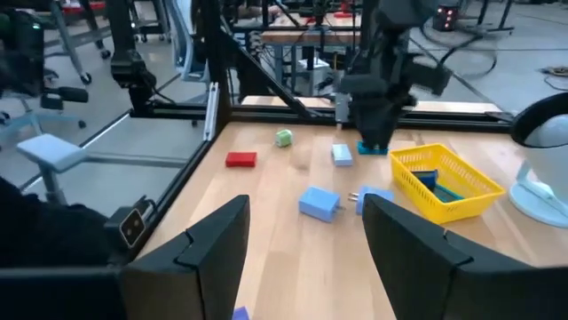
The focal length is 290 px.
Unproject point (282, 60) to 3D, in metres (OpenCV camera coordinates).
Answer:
(-0.004, -0.690, 2.011)

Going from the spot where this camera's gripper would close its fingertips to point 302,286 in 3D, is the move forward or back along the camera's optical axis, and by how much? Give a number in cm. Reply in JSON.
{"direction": "forward", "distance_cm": 26.0}

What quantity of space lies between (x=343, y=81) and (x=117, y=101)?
11.250ft

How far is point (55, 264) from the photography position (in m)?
0.447

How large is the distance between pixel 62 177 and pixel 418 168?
2336mm

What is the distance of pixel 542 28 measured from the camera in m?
5.062

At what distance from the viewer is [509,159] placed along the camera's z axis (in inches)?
23.55

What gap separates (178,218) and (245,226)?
16.72 inches

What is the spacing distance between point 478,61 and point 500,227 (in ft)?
14.878

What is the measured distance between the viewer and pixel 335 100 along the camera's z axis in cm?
85.6

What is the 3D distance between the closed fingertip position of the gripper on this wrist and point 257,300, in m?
0.293

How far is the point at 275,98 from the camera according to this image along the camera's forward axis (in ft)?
2.957

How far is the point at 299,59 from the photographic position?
355.8cm

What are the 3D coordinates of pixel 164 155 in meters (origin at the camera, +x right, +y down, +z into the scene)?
(-0.914, -0.029, 2.216)

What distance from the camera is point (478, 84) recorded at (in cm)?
328.9

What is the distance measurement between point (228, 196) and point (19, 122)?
3.029 meters

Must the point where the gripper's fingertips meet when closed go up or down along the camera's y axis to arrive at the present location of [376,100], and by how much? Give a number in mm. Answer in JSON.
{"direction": "up", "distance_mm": 97}

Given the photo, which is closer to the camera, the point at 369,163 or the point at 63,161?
the point at 369,163

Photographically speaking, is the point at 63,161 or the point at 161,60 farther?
the point at 161,60

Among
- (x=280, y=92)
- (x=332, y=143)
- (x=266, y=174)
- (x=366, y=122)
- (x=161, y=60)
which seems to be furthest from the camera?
(x=161, y=60)

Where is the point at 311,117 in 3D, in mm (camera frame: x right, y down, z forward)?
(75, -107, 749)

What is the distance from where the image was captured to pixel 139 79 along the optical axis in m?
0.771

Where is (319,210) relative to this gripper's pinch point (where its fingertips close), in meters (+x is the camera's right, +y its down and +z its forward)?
(0.047, 0.063, 0.350)

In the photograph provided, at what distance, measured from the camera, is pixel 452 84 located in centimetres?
338.2

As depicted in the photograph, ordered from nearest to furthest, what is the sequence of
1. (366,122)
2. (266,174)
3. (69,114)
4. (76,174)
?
1. (366,122)
2. (266,174)
3. (76,174)
4. (69,114)

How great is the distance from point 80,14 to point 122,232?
4915mm
